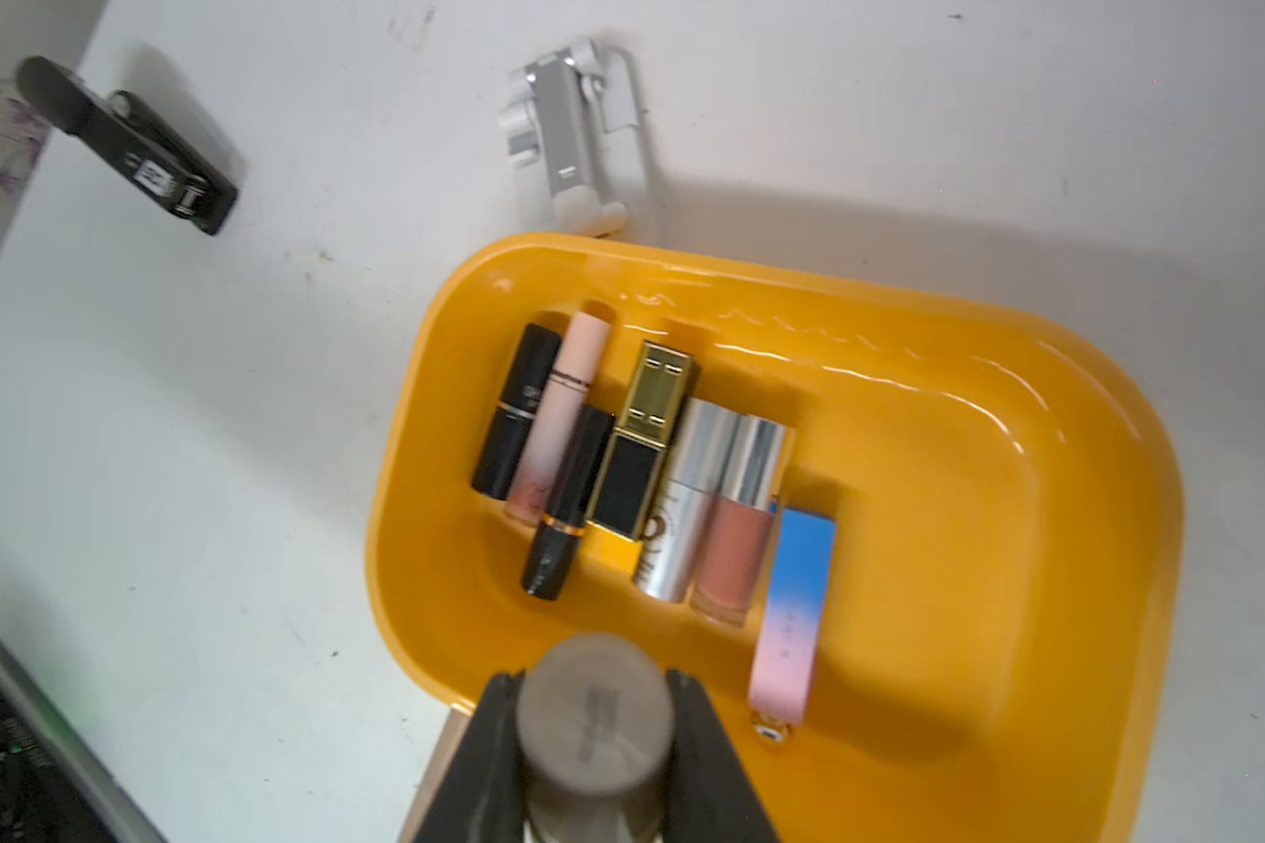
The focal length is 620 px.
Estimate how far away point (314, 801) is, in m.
0.304
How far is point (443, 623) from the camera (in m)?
0.242
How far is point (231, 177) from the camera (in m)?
0.388
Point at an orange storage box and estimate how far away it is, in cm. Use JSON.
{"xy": [982, 455], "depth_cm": 22.7}
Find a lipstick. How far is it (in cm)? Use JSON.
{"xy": [531, 364], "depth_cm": 27.4}
